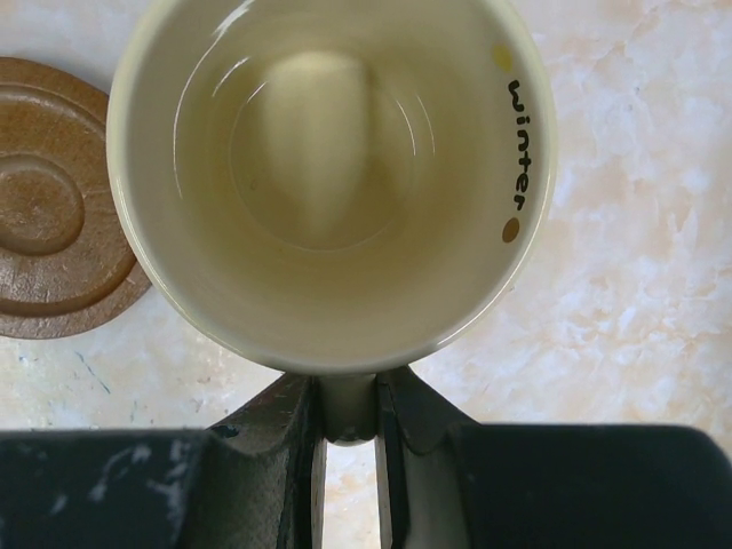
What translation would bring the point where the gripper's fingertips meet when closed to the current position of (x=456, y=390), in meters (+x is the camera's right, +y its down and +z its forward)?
(0.051, 0.039, 0.086)

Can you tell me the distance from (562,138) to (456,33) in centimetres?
13.4

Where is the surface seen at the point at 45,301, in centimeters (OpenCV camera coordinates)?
(-13.3, 1.0, 18.3)

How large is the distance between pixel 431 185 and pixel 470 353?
0.122 meters

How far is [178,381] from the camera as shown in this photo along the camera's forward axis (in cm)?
20.9

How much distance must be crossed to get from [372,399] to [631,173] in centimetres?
19.4

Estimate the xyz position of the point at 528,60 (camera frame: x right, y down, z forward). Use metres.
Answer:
(0.034, -0.046, 0.093)

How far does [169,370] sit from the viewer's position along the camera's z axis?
0.207 m

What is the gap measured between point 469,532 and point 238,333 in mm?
70

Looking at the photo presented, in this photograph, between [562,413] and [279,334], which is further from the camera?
[562,413]

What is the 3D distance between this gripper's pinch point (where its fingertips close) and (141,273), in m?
0.100

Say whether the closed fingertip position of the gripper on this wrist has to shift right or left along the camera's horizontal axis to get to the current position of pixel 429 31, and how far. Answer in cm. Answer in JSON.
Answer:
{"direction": "right", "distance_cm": 1.9}

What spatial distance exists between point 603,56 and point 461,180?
0.146 m

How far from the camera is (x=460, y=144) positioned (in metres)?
0.121

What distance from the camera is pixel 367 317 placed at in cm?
11.2

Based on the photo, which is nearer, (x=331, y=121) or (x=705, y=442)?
(x=705, y=442)

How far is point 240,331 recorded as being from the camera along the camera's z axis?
3.82 inches

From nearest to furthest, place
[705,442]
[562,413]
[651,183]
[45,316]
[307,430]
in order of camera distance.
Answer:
[705,442]
[307,430]
[45,316]
[651,183]
[562,413]

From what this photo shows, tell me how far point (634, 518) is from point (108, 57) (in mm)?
216

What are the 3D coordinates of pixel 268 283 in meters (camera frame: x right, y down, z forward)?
(-0.027, 0.001, 0.122)

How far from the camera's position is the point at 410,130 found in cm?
14.2

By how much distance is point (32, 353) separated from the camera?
0.196 metres

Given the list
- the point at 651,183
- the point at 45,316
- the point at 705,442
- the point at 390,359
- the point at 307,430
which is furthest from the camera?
the point at 651,183

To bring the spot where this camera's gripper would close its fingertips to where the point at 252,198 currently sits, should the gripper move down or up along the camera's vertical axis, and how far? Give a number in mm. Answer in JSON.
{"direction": "up", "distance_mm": 45}

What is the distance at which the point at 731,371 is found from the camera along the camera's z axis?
10.34 inches

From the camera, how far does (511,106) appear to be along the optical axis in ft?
0.332

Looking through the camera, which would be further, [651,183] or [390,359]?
[651,183]
